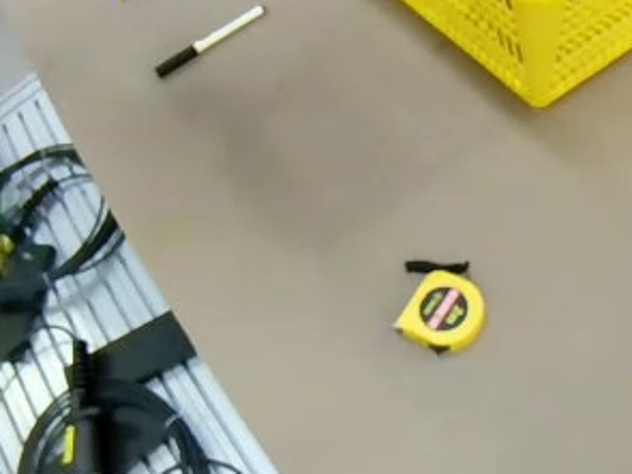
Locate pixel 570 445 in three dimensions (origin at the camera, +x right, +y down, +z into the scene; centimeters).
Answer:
(18.7, 15.2, 54.1)

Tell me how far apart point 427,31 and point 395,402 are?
0.398 meters

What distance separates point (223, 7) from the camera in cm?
94.3

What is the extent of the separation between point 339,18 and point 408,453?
49.4 centimetres

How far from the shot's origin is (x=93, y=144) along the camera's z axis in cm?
90.1

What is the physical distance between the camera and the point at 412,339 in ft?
2.064

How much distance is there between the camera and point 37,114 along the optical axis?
3.631 ft

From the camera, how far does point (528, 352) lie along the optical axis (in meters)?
0.590

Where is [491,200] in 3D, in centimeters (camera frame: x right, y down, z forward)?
(15.2, -3.4, 67.0)

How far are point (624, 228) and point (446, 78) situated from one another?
243mm

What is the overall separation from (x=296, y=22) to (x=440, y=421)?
0.498m

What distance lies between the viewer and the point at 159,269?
769 millimetres

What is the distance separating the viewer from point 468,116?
2.374 ft

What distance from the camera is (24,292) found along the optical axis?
94.9 cm

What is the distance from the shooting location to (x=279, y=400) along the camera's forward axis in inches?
25.60

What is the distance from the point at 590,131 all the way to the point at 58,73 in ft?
2.202

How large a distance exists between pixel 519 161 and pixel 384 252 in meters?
0.145

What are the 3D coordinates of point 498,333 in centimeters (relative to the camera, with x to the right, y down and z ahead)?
(14.4, 7.6, 60.7)
